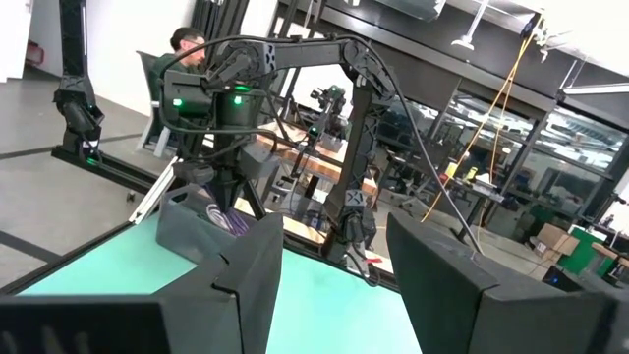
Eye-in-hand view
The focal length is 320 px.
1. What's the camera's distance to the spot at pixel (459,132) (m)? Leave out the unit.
4.06
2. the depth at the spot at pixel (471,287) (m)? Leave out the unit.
0.06
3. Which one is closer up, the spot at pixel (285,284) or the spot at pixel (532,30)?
spot at pixel (285,284)
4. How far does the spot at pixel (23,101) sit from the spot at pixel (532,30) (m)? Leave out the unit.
5.16
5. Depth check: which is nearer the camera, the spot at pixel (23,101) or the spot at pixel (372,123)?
spot at pixel (372,123)
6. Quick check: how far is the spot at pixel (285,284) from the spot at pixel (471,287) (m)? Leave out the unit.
0.50
